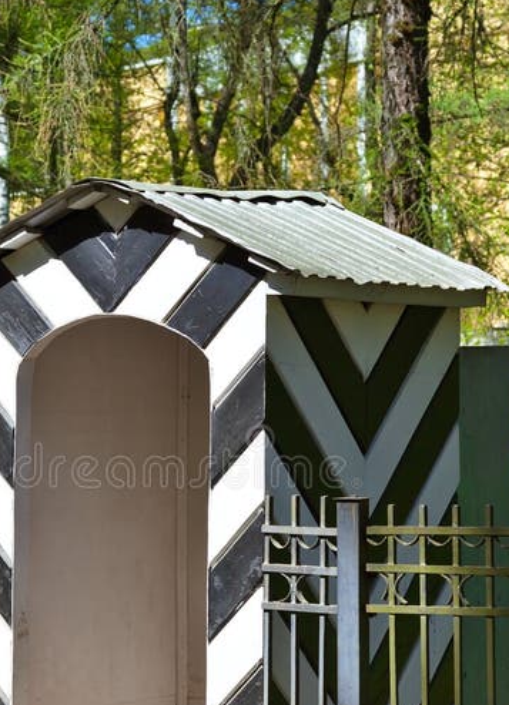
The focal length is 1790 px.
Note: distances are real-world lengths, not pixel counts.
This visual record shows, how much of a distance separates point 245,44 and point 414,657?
10.2 m

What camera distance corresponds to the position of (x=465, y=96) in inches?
758

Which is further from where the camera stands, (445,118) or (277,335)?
(445,118)

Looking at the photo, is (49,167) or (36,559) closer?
(36,559)

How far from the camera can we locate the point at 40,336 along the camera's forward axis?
6.85m

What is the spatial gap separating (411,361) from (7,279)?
5.28ft

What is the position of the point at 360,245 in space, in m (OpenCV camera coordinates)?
(0.42, -0.42, 7.19)

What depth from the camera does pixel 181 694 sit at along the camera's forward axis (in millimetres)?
7903

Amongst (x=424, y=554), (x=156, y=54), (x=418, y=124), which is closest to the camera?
(x=424, y=554)

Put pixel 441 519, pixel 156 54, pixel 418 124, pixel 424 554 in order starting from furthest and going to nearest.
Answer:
1. pixel 156 54
2. pixel 418 124
3. pixel 441 519
4. pixel 424 554

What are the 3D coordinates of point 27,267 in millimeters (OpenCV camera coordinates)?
(-876, -331, 6932)

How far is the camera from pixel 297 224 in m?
7.18

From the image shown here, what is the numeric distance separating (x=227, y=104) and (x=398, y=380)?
529 inches

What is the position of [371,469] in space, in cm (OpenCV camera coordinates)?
(44, 44, 679)

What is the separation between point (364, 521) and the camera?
6046mm

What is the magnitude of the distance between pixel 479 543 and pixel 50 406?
6.92 feet

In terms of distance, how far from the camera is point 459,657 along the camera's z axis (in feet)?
19.6

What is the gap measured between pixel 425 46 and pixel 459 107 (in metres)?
4.12

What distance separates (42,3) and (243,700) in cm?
1193

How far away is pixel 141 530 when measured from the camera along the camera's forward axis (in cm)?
778

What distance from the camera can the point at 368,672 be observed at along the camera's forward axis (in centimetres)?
611

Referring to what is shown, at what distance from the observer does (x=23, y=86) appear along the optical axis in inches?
688
